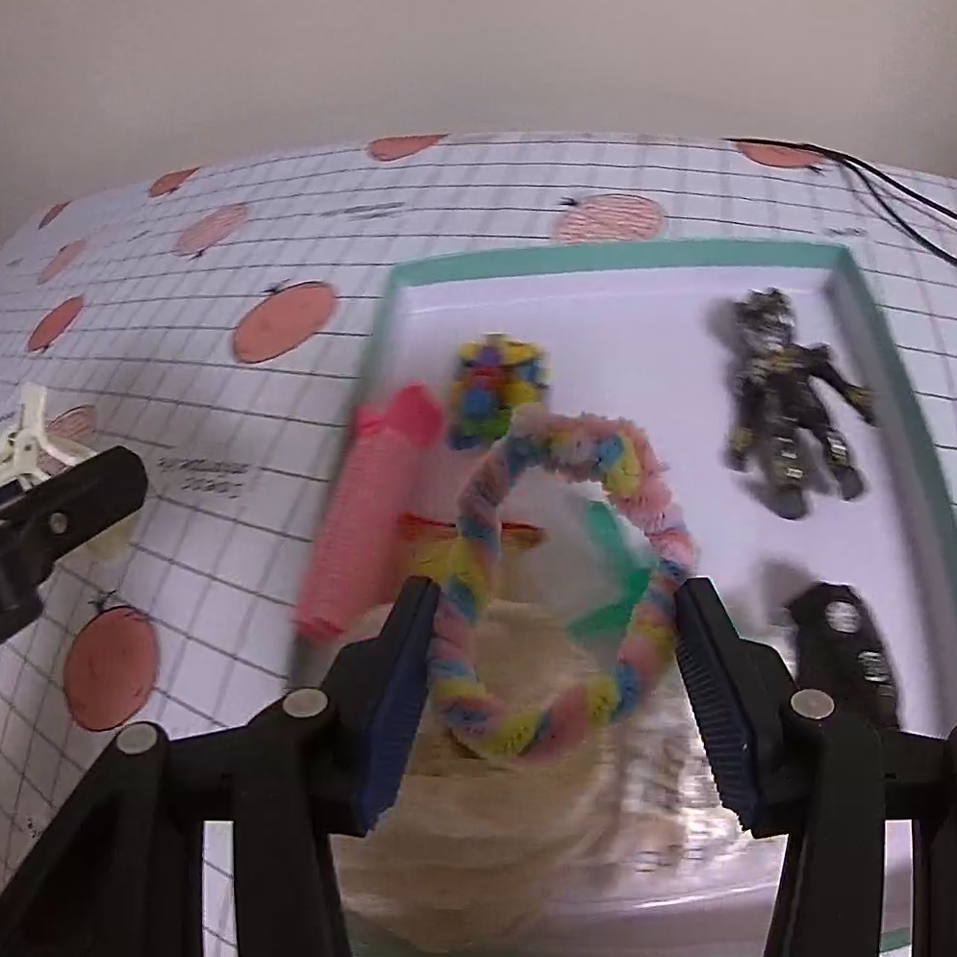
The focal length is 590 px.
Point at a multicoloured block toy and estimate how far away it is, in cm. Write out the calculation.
Position in the image: (500, 371)
Edges: (449, 391), (546, 391)
Apparent size = 546 - 449 = 97 px
Actual size ~ 3.8 cm
Depth = focal length * actual size / apparent size = 590 * 3.8 / 97 = 23.1 cm
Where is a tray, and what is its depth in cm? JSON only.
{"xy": [628, 324], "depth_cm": 28.0}
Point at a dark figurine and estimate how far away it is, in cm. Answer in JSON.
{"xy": [778, 397], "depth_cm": 21.5}
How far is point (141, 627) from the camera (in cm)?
21.7
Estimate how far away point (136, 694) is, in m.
0.197
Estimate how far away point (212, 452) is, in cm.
27.0
